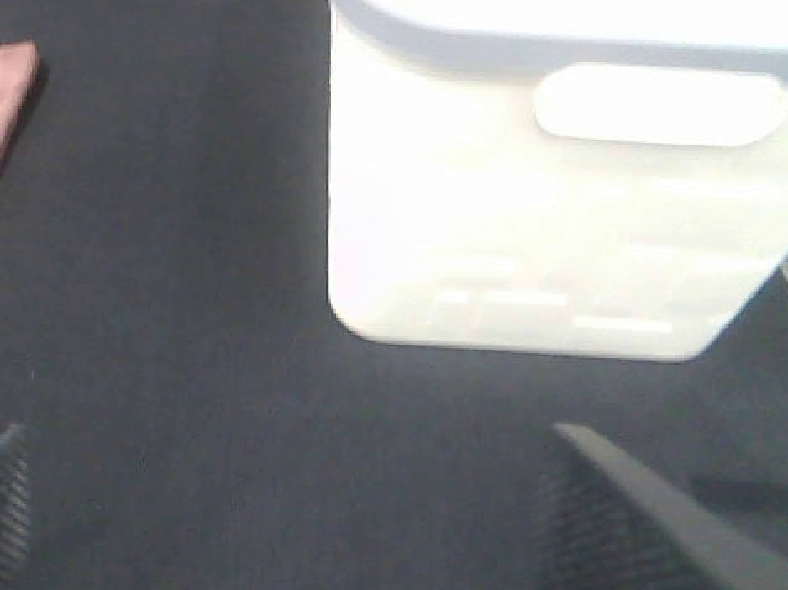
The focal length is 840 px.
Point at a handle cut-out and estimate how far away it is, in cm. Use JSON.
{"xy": [661, 105], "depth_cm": 32.0}
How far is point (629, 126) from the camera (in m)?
0.33
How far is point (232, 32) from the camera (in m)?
0.67
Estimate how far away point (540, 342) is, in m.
0.46
